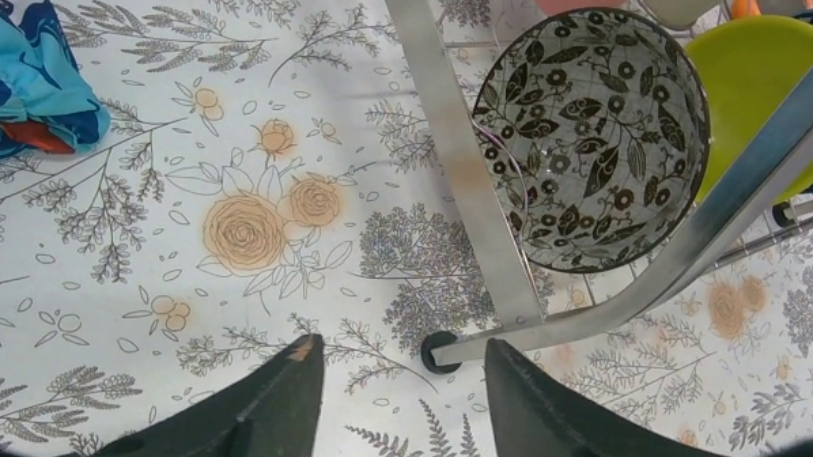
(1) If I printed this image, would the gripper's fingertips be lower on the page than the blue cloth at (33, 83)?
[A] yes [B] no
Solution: [A] yes
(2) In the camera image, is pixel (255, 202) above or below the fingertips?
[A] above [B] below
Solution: [A] above
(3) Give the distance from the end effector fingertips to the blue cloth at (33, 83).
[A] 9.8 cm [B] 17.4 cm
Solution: [B] 17.4 cm
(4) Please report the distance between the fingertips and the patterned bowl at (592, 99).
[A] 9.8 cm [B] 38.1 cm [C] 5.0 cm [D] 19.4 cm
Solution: [D] 19.4 cm
